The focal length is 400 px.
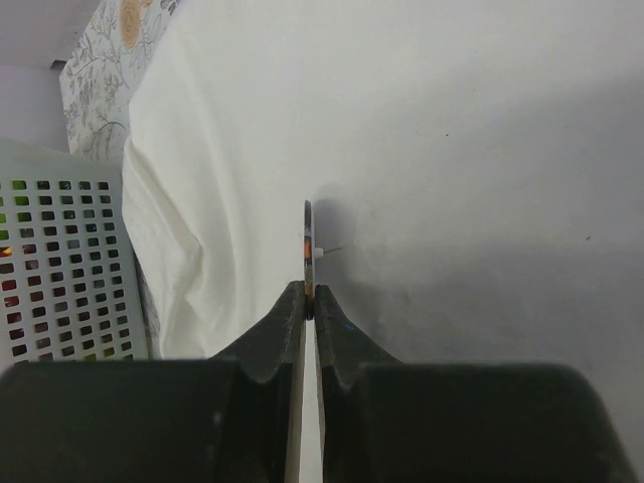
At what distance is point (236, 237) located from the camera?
19.7 centimetres

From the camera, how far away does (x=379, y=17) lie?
127 mm

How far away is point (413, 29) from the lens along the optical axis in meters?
0.119

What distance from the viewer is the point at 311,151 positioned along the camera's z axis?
158 millimetres

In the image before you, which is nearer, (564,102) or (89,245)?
(564,102)

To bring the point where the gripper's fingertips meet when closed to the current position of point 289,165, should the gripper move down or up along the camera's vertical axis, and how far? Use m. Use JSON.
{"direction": "up", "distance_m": 0.052}

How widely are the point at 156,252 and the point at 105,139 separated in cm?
21.3

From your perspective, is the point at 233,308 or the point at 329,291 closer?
the point at 329,291

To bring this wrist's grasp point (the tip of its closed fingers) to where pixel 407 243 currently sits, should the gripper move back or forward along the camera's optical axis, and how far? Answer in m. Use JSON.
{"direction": "back", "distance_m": 0.019}

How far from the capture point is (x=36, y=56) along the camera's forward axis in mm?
460

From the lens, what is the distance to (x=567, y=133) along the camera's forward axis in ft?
0.305

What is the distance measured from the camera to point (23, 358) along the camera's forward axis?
0.247 metres

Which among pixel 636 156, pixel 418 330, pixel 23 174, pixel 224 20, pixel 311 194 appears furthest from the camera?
pixel 23 174

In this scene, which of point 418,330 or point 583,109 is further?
point 418,330

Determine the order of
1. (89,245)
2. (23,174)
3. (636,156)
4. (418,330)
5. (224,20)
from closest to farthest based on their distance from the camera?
(636,156) < (418,330) < (224,20) < (23,174) < (89,245)

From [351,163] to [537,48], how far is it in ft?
0.216

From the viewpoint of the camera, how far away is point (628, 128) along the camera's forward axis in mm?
85

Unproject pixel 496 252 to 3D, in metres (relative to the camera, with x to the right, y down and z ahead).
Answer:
(0.051, 0.002, 0.109)

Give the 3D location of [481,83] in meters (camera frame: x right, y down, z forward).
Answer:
(0.045, -0.044, 0.106)

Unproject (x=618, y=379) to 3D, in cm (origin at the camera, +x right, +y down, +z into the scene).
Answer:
(7.1, 3.2, 9.1)

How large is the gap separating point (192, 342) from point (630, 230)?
19.8cm

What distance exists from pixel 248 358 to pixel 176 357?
0.162 meters

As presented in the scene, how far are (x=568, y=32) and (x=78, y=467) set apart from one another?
11.8cm

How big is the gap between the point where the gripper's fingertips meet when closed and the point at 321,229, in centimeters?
2.6

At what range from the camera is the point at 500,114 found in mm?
103

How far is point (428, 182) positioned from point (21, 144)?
274 millimetres

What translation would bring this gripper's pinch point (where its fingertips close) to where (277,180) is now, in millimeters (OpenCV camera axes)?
(-15, -47, 27)
